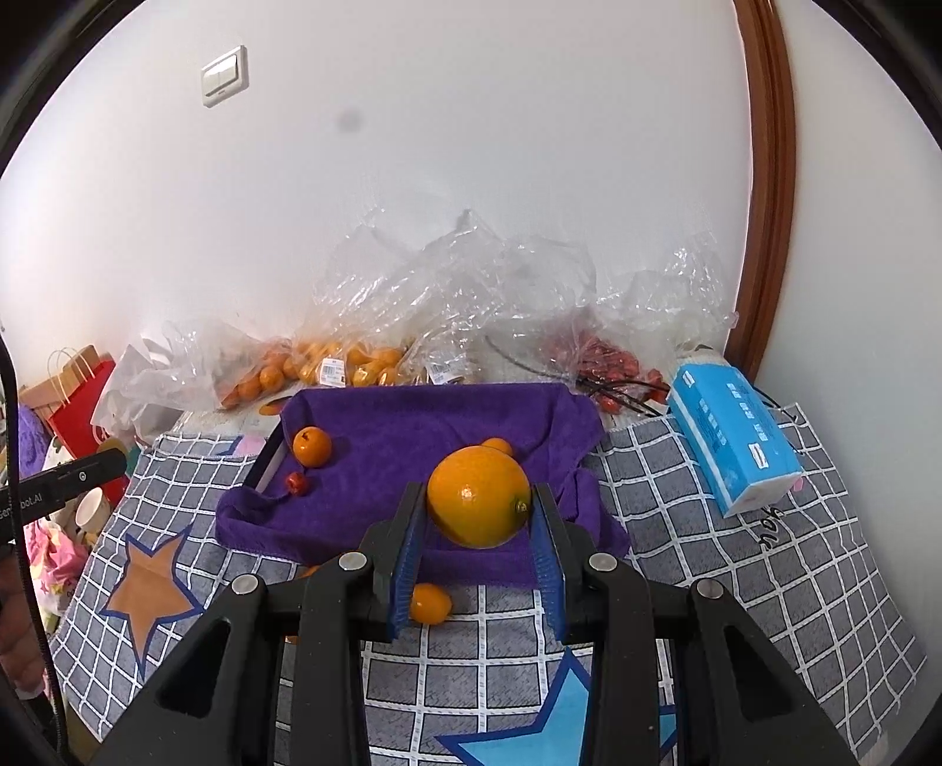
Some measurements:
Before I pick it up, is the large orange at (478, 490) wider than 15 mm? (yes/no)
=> Yes
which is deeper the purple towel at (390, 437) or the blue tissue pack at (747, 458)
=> purple towel
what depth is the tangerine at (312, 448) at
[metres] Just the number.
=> 0.343
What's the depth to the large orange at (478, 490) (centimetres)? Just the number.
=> 10.5
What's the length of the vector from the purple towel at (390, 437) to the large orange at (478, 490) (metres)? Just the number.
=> 0.302
